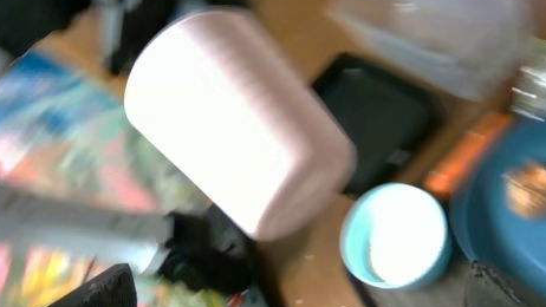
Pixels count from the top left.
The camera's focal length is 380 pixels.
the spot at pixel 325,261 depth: 0.517 m
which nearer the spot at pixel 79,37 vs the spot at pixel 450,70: the spot at pixel 450,70
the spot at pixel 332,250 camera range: 0.519 m
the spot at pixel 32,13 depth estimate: 0.266 m
